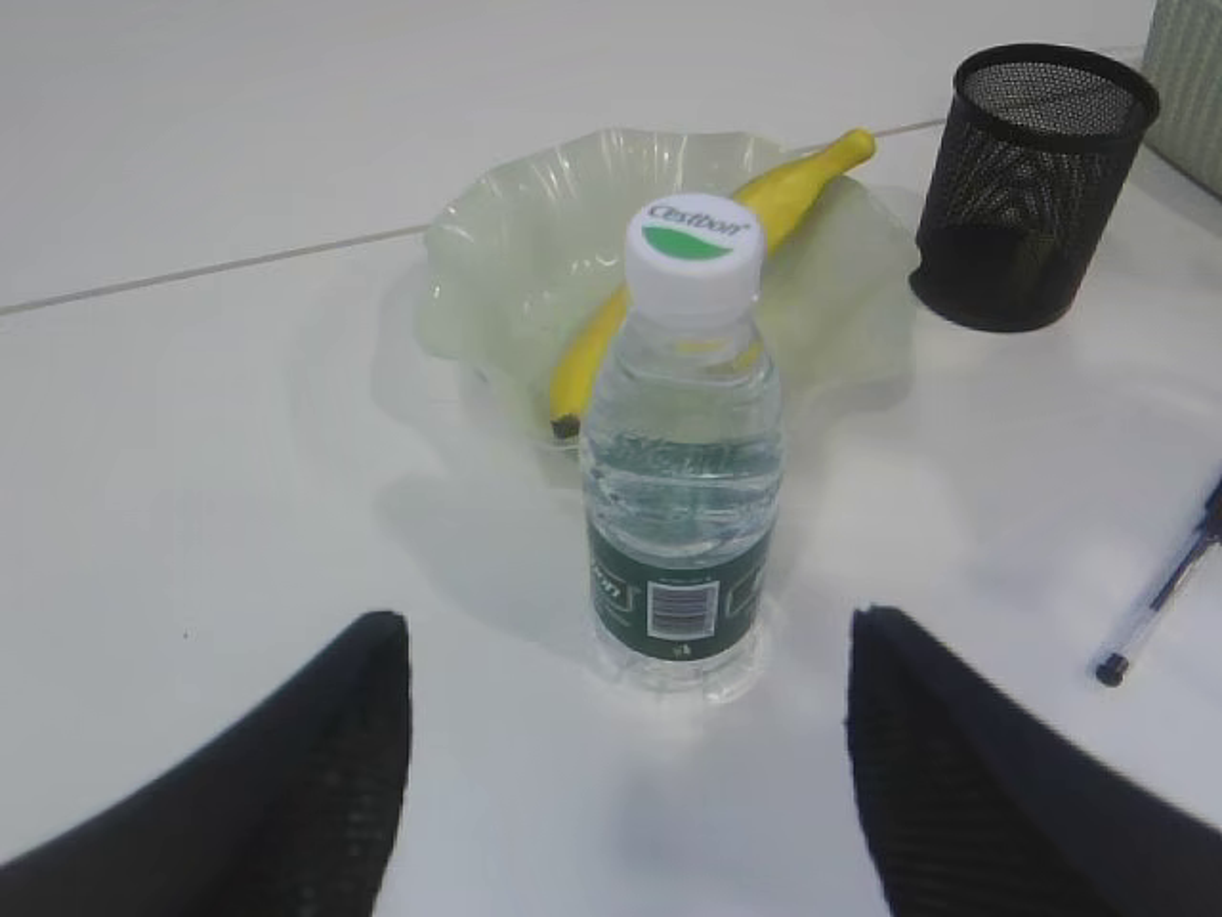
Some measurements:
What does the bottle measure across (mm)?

approx. 56 millimetres

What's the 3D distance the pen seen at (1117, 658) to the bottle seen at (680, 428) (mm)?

approx. 196 millimetres

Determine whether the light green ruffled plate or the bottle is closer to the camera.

the bottle

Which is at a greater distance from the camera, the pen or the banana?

the banana

